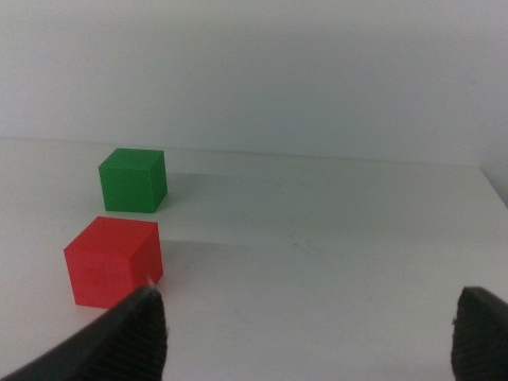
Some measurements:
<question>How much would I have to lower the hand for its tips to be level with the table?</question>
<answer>16.7 cm</answer>
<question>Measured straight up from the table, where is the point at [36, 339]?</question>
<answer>0.0 cm</answer>
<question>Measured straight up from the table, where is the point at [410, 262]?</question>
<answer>0.0 cm</answer>
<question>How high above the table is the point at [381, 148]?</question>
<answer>1.7 cm</answer>
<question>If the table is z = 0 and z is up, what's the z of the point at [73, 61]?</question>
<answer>11.6 cm</answer>
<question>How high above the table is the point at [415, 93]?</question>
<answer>9.4 cm</answer>
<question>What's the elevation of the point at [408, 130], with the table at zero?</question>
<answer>4.5 cm</answer>
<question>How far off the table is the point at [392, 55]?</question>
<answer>13.8 cm</answer>
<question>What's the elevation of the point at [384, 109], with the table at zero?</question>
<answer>7.2 cm</answer>
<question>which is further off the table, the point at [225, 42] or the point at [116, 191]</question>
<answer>the point at [225, 42]</answer>
